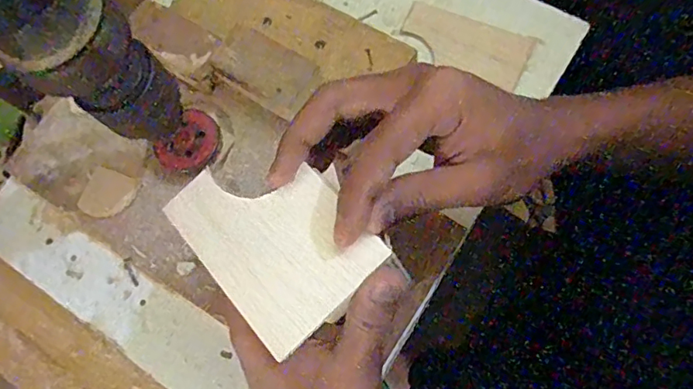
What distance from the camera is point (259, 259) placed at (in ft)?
0.791

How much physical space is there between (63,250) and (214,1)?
230 millimetres

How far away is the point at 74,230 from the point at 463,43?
33.5 cm

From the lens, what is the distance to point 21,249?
0.394 meters

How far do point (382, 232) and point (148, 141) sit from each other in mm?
242

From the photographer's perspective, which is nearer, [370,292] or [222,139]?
[370,292]

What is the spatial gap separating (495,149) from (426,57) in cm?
18.1

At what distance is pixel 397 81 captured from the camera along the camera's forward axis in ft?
0.789

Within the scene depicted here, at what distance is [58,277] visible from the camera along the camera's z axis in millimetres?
385

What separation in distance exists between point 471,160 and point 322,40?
0.661ft

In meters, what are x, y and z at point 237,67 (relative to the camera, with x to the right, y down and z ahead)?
(-0.081, -0.095, 0.373)

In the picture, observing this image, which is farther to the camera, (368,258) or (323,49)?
(323,49)

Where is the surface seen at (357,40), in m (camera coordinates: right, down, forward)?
(0.009, -0.118, 0.386)

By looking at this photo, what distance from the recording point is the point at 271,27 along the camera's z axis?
15.51 inches

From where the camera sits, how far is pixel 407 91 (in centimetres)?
23.7

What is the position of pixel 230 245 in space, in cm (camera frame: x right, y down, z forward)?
(-5.7, 2.5, 24.7)

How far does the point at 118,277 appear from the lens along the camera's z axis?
380 millimetres

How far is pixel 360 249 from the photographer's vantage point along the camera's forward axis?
0.230 meters

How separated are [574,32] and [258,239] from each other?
29.8 cm

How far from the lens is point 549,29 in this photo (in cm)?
38.9

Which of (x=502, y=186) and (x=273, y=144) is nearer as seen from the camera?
(x=502, y=186)
